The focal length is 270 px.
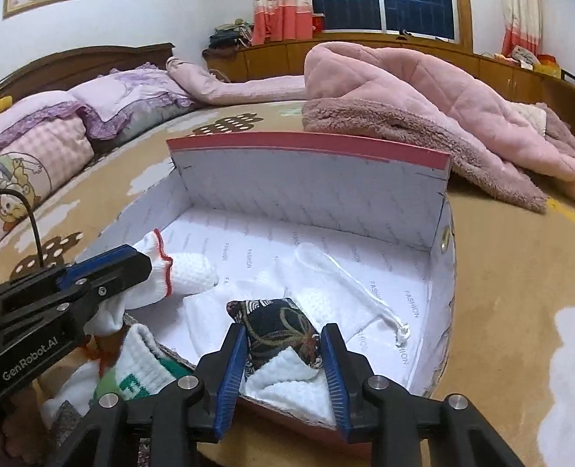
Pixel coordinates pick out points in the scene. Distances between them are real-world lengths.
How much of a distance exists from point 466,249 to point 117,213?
1.520 ft

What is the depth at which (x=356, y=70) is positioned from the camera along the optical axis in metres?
0.318

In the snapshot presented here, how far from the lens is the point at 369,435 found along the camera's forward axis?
0.058 metres

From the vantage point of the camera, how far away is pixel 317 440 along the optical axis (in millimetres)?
103

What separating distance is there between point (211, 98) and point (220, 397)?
3.801ft

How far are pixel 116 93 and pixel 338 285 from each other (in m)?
1.084

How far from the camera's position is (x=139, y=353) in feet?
0.312

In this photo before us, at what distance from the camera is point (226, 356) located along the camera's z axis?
0.293 feet

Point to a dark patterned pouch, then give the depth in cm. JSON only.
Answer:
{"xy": [278, 332], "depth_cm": 11.7}

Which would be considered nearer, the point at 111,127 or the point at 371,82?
the point at 371,82

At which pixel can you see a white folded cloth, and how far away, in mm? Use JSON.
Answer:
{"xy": [287, 381], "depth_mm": 100}

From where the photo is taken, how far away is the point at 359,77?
315 mm

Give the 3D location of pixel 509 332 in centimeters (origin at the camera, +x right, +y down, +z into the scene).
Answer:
(15.3, 6.2, 12.9)

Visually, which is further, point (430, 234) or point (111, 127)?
point (111, 127)

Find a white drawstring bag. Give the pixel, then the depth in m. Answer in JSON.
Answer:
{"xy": [331, 271], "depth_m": 0.198}

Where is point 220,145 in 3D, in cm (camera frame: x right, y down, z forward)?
(-6.3, -8.6, 24.4)

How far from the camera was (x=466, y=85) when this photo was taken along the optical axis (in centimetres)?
31.5

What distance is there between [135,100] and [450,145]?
1.012 m

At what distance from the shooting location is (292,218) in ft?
0.846

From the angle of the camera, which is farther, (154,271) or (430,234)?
(430,234)
